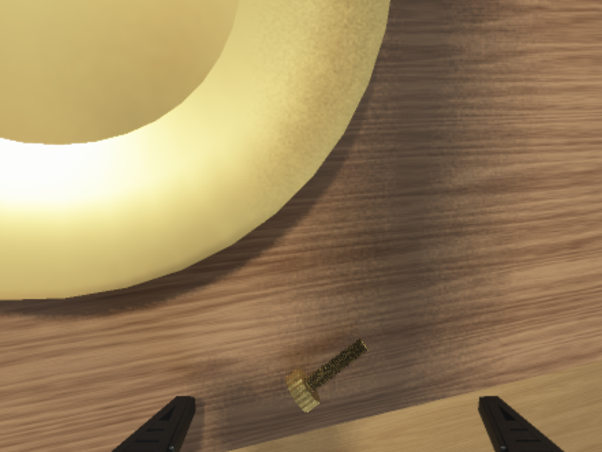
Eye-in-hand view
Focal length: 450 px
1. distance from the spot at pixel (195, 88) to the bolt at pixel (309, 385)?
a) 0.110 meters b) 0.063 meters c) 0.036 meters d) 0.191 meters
a
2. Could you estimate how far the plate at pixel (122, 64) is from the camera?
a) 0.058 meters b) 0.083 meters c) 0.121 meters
c
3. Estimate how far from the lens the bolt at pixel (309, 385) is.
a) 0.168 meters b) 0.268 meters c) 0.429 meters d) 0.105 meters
a
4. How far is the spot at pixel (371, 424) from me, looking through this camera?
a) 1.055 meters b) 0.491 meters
a
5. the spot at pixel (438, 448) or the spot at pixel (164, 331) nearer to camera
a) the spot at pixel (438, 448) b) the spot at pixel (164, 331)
b
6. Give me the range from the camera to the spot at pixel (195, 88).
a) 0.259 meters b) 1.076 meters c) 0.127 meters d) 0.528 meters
c
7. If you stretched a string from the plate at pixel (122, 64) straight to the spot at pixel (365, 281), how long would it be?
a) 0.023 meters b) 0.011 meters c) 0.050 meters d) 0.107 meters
d
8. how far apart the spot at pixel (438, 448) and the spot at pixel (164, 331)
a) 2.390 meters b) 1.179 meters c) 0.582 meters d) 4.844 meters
b
